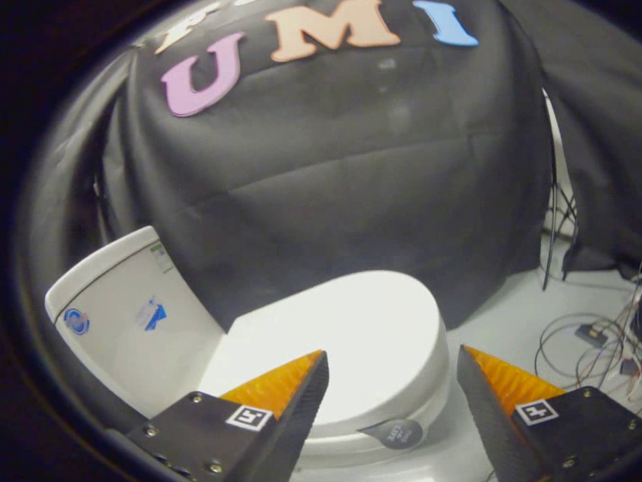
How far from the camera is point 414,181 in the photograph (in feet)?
2.020

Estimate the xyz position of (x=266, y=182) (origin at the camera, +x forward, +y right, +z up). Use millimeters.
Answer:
(674, -158, 182)

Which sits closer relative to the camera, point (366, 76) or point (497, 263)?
point (366, 76)

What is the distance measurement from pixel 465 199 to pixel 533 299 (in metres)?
0.465

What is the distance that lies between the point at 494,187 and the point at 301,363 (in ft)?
2.380

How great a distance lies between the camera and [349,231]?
2.240 feet

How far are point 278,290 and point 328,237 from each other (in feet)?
0.817

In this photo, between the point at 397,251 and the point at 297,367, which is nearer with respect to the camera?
the point at 297,367

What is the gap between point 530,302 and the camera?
0.582 metres

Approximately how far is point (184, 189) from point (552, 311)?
1239 mm

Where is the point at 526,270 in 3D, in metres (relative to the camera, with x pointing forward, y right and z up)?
(0.730, 0.789, -0.120)

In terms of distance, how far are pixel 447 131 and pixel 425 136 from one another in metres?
0.067

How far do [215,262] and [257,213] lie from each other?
23.5cm

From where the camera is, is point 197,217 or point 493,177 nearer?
point 493,177

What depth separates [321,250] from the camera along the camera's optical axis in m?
0.708

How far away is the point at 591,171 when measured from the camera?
39.2cm

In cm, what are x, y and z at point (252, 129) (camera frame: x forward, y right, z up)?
(64.2, -22.0, 35.9)

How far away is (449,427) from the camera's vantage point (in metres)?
0.341

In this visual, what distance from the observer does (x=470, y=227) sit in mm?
632

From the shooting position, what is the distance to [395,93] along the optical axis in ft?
1.825

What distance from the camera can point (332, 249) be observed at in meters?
0.703
